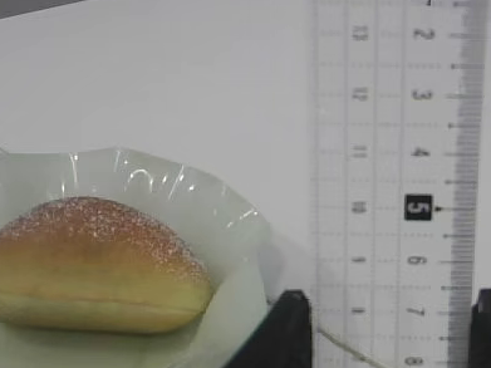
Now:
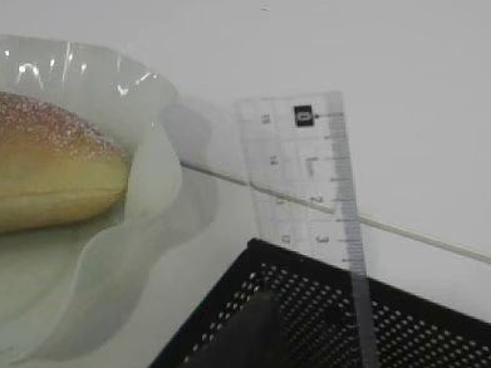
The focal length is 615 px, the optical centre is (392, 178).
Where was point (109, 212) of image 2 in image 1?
[181, 331]
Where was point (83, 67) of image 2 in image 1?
[190, 188]
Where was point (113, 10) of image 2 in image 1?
[215, 135]
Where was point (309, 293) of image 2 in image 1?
out of view
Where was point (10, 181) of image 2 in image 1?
[108, 287]
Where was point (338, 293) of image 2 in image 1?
out of view
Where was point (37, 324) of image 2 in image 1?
out of view
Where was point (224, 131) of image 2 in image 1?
[295, 268]
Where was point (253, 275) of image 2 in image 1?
out of view
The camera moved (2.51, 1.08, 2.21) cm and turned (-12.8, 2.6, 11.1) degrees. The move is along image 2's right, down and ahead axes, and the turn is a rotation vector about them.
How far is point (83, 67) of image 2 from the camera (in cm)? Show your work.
Same point in image 1: (190, 188)
Lens distortion: small
Without the rotation = (190, 188) rotated by (12.8, -2.6, -11.1) degrees = (148, 92)
Shift in x = 148 - 83 = 65 px
Pixels from centre = 148 - 392 = -244 px
Depth = (focal length * move right - pixels from centre * move ahead) / shift = (615 * 2.51 - (-244) * 2.21) / 65 = (1543.65 - (-539.24)) / 65 = 2082.89 / 65 = 32.0 cm
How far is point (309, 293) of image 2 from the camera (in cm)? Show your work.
Same point in image 1: out of view, so can't triangulate
Depth ≈ 15.4 cm
